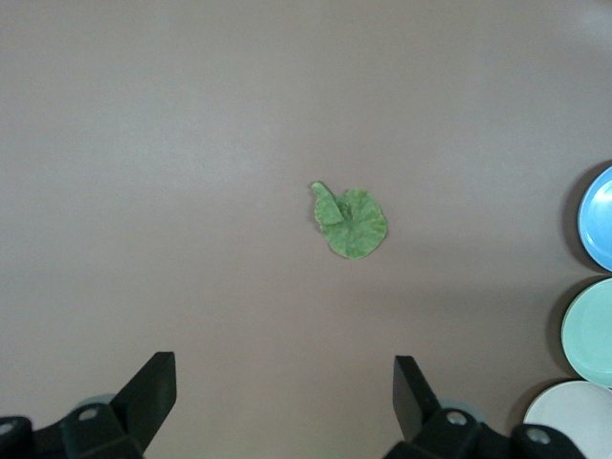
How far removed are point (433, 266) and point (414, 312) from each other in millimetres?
87

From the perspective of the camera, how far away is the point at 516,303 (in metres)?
0.65

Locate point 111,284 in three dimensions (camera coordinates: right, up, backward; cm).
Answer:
(-34.9, -9.0, -65.1)

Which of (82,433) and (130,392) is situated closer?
(82,433)

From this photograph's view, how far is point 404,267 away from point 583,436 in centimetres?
45.1

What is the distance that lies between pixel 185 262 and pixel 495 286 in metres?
0.54

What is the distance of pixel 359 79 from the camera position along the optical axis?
608 mm

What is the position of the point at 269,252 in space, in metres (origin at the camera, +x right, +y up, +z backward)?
(-0.069, -0.033, -0.641)

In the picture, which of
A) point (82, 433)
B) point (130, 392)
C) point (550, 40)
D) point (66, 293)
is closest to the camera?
point (82, 433)

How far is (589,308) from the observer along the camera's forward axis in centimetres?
63.2

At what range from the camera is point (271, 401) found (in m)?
0.67

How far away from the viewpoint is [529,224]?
630 millimetres

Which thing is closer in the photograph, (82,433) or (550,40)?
(82,433)

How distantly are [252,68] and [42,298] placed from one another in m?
0.55

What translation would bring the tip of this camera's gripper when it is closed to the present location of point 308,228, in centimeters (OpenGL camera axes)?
(0.9, 7.2, -47.1)

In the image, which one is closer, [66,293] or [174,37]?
[174,37]

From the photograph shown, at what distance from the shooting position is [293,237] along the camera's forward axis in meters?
0.64

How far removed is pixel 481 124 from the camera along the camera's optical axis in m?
0.61

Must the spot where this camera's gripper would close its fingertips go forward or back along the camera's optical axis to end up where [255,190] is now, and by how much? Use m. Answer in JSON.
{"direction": "forward", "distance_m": 0.465}

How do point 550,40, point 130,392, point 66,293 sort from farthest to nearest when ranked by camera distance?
point 66,293 > point 550,40 > point 130,392

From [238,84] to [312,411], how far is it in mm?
587

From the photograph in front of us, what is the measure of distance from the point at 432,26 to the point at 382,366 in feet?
1.91

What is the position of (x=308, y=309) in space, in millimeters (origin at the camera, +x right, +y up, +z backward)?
(-1, -133, -651)

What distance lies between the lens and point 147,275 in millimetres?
648

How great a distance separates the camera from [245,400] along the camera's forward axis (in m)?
0.67

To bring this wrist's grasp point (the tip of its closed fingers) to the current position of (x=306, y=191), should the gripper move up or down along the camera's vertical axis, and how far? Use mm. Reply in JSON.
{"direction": "up", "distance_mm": 133}

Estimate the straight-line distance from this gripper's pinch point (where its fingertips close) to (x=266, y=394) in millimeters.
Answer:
559
